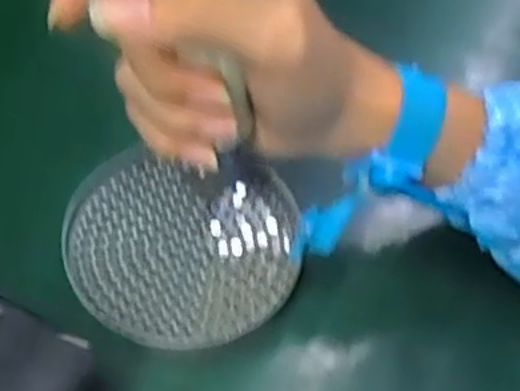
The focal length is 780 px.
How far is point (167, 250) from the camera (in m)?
0.38
